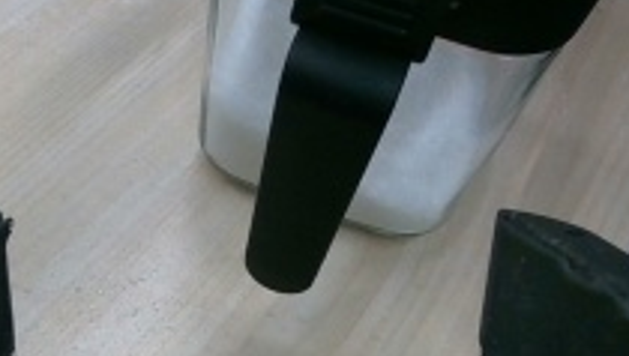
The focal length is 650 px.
Relative to the camera, the point at 148,264 sits at a depth of 160 millimeters.
In this image, the depth of the point at 310,46 is roughly 104 millimeters.
As for the point at 10,127 and the point at 16,291, the farther away is the point at 10,127.
distance from the point at 354,13 to the point at 16,291 is roughly 105 millimeters
The depth gap between the point at 354,13 and the farther point at 393,169 is 59 millimeters.
From where the picture was taken, the point at 262,303 is about 161 millimeters away.
The direct distance between the point at 262,303 and the point at 393,169 works out to 46 millimeters.
